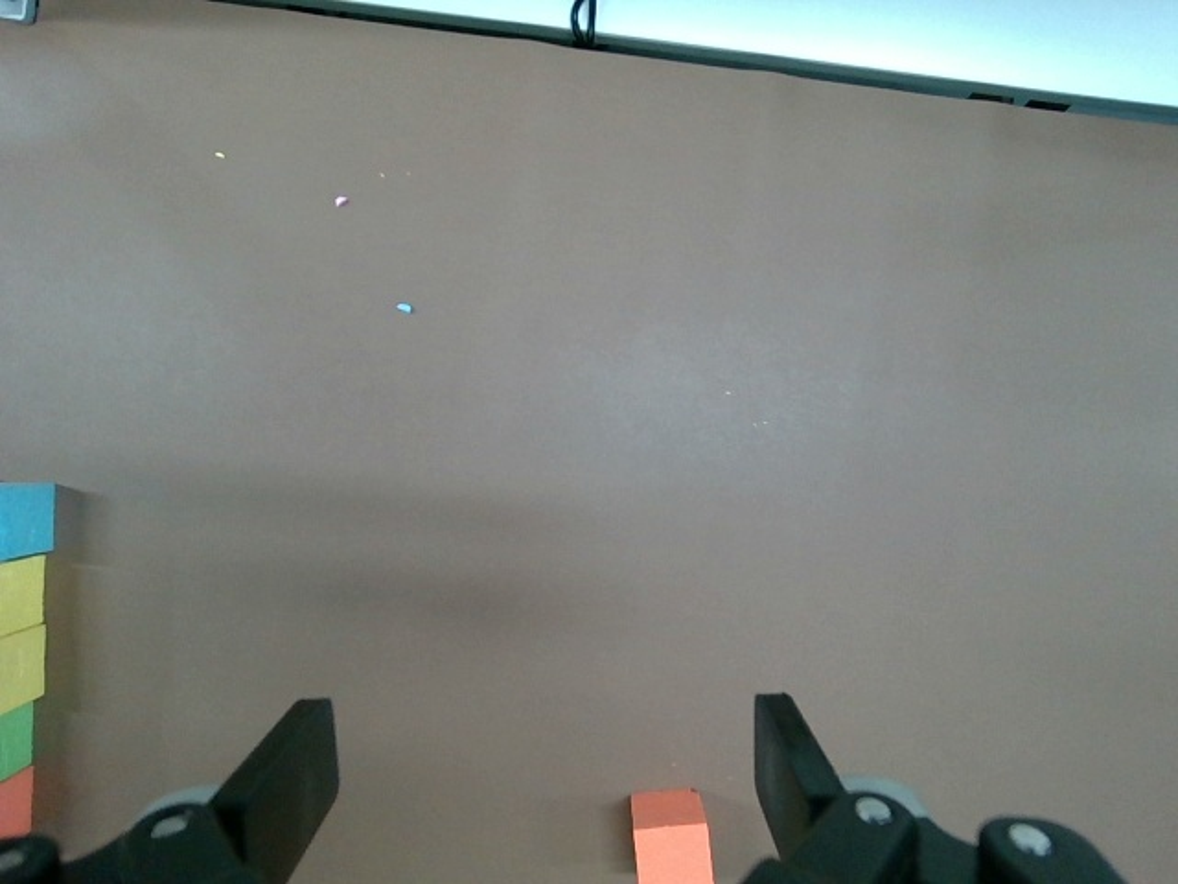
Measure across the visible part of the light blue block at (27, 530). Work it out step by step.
Real size ≈ 5.8 cm
Edge pixels: (27, 485), (27, 555)
Size in pixels = 555 − 485 = 70 px
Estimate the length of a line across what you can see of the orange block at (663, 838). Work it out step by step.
Real size ≈ 5.8 cm
Edge pixels: (636, 841), (707, 835)
Size in pixels = √((707 − 636)² + (841 − 835)²) = 71 px
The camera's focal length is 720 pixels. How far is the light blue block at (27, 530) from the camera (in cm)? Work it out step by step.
Distance = focal length × real size ÷ size in pixels = 720 × 5.8 ÷ 70 = 59.7 cm
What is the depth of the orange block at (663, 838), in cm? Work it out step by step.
Distance = focal length × real size ÷ size in pixels = 720 × 5.8 ÷ 71 = 58.8 cm
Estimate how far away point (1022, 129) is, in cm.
61.4
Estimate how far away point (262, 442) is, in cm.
61.4
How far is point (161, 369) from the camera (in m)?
0.612
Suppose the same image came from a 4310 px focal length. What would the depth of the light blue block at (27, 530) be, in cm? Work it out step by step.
Distance = focal length × real size ÷ size in pixels = 4310 × 5.8 ÷ 70 = 357.1 cm
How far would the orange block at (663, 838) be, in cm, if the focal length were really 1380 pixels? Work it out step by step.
Distance = focal length × real size ÷ size in pixels = 1380 × 5.8 ÷ 71 = 112.7 cm
